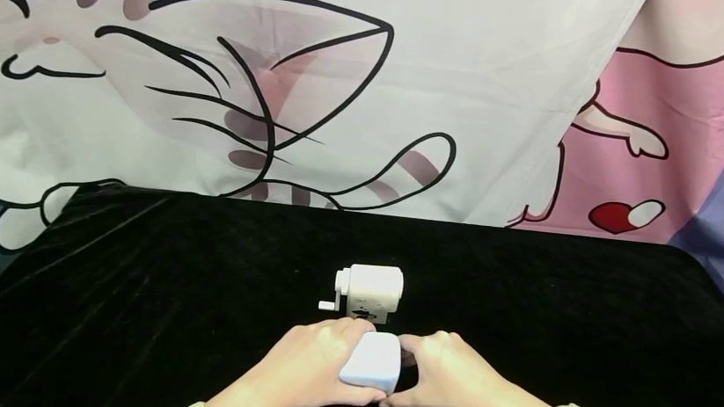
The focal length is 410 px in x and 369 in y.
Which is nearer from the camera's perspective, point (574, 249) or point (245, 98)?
point (245, 98)

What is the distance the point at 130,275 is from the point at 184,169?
18.9cm

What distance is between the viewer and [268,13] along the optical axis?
45.1cm

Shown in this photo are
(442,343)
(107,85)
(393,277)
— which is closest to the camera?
(442,343)

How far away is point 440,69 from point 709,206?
445 mm

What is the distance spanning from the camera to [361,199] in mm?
661

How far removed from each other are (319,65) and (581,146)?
1.226 feet

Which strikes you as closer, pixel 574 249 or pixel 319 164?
pixel 319 164

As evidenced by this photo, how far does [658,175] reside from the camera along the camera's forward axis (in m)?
0.591

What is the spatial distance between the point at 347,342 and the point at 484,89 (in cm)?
35.8

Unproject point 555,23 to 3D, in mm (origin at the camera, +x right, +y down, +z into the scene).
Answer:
(208, -216, 425)

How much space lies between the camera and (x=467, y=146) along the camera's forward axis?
562mm

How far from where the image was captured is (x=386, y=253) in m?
0.618

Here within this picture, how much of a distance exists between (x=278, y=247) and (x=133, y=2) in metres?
0.374

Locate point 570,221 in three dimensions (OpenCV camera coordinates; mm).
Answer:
(344, 33, 660)

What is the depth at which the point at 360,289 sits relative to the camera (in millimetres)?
476

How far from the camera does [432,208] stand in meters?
0.666

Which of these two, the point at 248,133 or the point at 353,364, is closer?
the point at 353,364

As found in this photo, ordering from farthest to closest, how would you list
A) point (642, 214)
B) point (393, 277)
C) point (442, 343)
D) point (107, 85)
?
point (642, 214) > point (107, 85) > point (393, 277) > point (442, 343)

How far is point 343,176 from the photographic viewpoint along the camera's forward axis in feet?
2.038

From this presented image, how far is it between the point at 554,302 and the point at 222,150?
52.9cm

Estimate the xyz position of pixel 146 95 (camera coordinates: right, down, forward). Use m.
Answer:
(-0.285, -0.159, 0.554)

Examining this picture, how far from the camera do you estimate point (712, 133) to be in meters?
0.475
